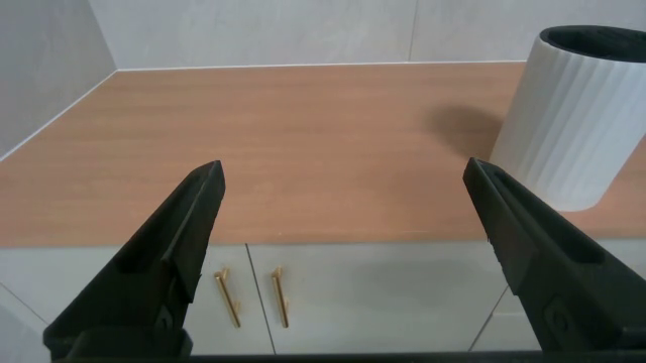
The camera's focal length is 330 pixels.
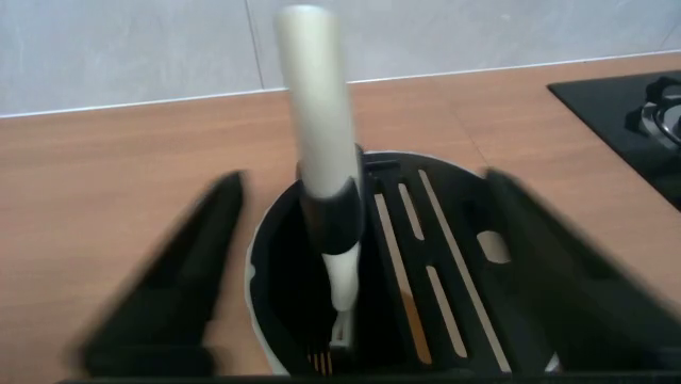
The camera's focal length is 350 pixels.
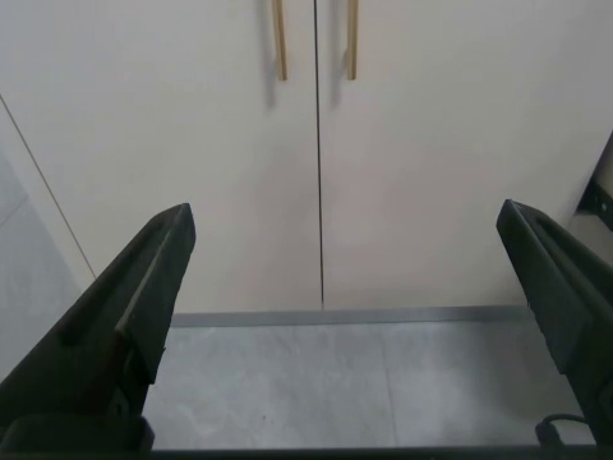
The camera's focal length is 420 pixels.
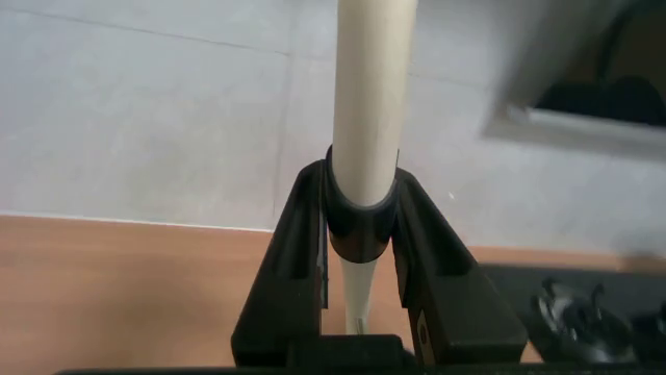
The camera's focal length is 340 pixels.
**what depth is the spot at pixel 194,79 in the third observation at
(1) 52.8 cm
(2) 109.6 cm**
1

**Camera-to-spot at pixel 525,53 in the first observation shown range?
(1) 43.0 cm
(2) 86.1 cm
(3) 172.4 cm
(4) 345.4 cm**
2

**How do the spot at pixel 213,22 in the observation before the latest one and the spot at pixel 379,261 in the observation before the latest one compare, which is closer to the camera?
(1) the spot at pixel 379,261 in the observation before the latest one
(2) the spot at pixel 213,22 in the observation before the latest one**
2

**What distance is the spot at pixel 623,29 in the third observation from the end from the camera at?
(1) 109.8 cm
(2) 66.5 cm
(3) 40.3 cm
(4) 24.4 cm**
2

